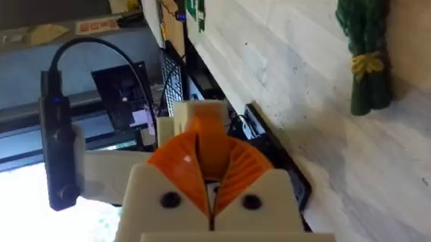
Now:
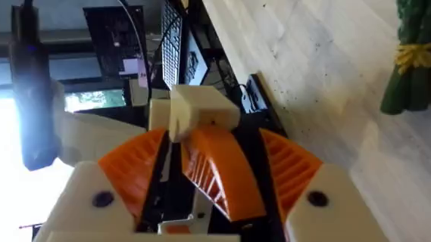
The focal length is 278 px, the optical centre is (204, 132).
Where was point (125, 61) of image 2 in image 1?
[134, 114]
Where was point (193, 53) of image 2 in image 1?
[195, 95]
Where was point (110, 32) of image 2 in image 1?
[117, 89]
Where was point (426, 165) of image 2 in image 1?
[404, 155]
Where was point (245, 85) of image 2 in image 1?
[243, 115]
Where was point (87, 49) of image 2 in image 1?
[98, 108]
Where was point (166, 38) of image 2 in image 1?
[168, 86]
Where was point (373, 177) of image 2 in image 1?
[366, 176]
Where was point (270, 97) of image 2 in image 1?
[266, 122]
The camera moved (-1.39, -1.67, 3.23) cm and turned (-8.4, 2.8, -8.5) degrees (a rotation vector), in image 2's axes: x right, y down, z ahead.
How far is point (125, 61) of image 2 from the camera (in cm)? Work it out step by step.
Match in image 1: (134, 114)
Lens distortion: small
With the camera's turn undone = (134, 114) rotated by (8.4, -2.8, 8.5) degrees = (124, 60)
Shift in x = 124 - 125 = -1 px, too small to triangulate
Depth by eye ≈ 211.9 cm
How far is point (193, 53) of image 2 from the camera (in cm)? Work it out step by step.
Match in image 1: (195, 95)
Lens distortion: small
With the camera's turn undone = (195, 95) rotated by (8.4, -2.8, 8.5) degrees = (190, 50)
Shift in x = 190 - 193 = -3 px, too small to triangulate
Depth by eye ≈ 80.0 cm
